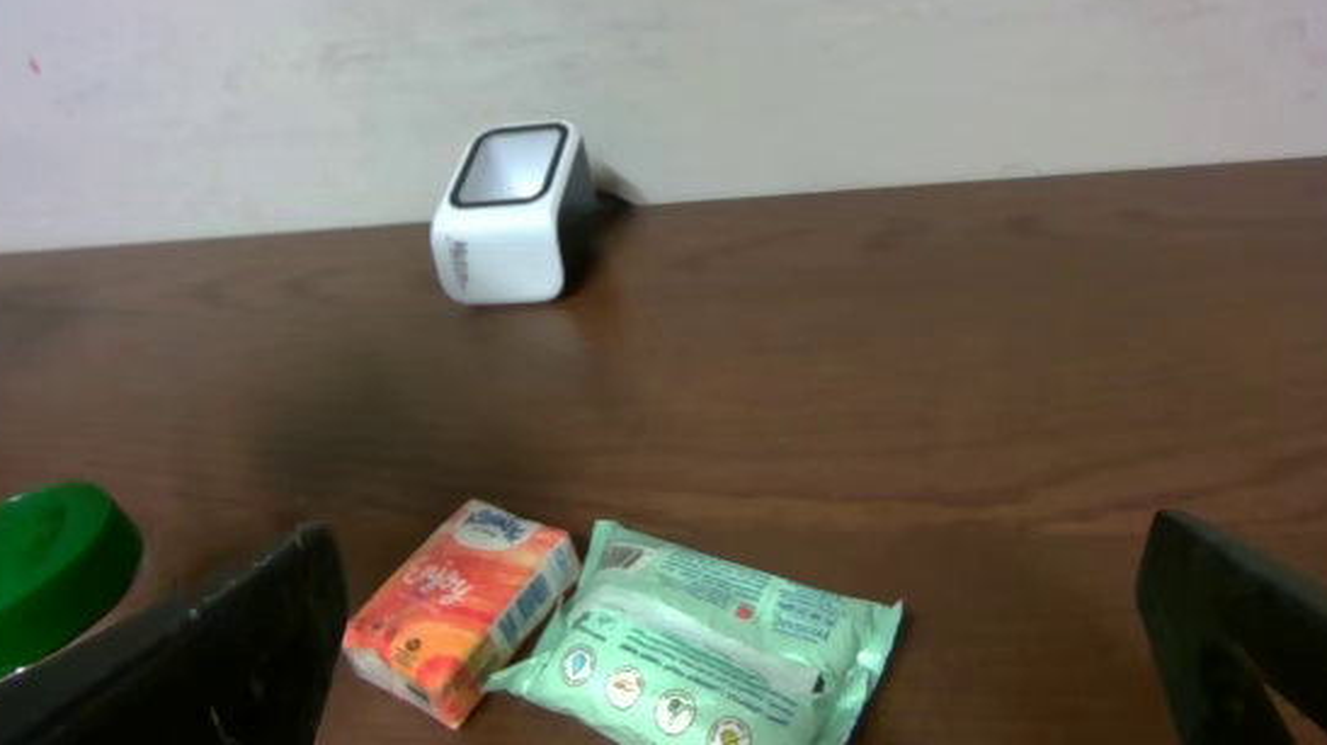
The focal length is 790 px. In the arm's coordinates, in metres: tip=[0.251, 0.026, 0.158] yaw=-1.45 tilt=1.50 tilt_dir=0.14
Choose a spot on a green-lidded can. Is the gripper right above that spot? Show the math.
Green-lidded can: at (37, 576)
Where the gripper would land: below the picture
Gap right in the picture ≈ -0.231 m
Gap up in the picture ≈ 0.103 m
Picture right, in the arm's axes = (cos(yaw), sin(yaw)) = (cos(-1.45), sin(-1.45)) = (0.121, -0.993)
Picture up, in the arm's axes = (-sin(yaw), cos(yaw)) = (0.993, 0.121)
Move = gap right * picture right + gap up * picture up = -0.231 * (0.121, -0.993) + 0.103 * (0.993, 0.121) = (0.074, 0.242) m
Goal = tip + move = (0.251, 0.026) + (0.074, 0.242) = (0.325, 0.268) m
Distance to move = sqrt(0.074^2 + 0.242^2) = 0.253 m
Lined up (within 0.02 m)? 0.253 >= 0.02, so no
